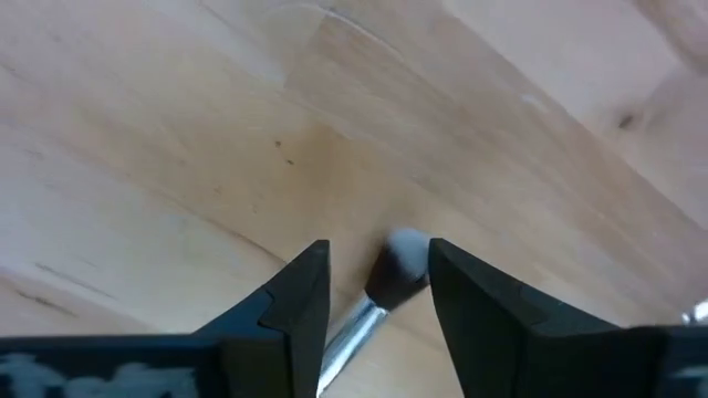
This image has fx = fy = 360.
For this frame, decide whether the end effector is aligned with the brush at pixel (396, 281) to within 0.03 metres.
yep

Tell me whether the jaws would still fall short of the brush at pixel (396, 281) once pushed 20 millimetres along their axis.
nope

